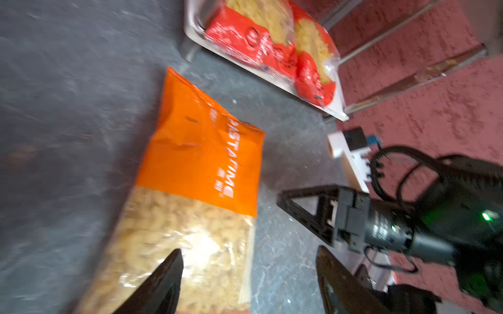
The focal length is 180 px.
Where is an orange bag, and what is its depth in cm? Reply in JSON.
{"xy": [189, 209], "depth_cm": 19.9}
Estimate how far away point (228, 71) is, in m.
0.354
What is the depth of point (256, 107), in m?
0.380
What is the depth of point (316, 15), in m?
0.638
